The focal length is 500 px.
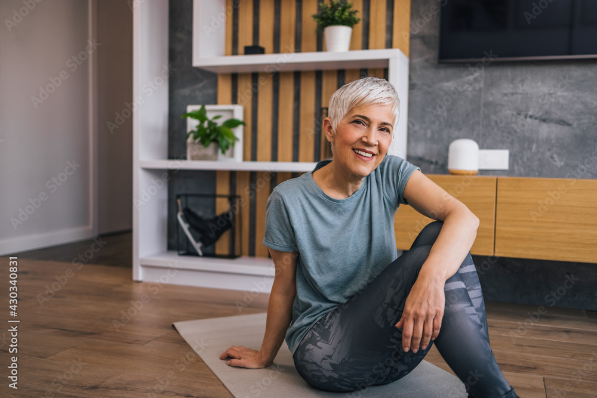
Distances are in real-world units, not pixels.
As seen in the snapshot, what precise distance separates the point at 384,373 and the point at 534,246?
1243 mm

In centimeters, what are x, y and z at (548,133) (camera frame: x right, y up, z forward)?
(128, 33, 254)

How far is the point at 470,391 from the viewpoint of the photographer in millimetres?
1095

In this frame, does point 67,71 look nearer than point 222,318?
No

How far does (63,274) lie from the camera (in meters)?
3.04

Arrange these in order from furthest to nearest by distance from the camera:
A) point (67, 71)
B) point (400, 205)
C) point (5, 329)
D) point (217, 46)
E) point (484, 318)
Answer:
point (67, 71), point (217, 46), point (400, 205), point (5, 329), point (484, 318)

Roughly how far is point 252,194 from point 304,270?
170 cm

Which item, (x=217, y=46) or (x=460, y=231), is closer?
(x=460, y=231)

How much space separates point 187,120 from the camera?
313 centimetres

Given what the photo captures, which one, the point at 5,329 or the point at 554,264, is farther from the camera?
the point at 554,264

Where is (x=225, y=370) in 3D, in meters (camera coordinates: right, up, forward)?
(-0.24, -0.57, 1.64)

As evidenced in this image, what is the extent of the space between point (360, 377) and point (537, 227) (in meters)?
1.36

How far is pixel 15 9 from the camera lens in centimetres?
362

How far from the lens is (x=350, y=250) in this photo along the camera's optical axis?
4.58 feet

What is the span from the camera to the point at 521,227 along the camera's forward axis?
2.29 m

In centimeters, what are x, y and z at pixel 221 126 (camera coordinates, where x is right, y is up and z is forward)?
(-44, 42, 287)

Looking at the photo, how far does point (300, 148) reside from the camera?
9.79 feet

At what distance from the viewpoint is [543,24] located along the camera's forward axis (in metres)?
2.49

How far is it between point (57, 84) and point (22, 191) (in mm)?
924

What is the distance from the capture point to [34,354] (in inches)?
69.1

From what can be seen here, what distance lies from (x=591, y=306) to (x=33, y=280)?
3.05 meters

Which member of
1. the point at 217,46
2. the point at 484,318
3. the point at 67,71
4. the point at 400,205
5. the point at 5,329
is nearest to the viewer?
the point at 484,318

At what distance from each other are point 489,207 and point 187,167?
5.32 feet
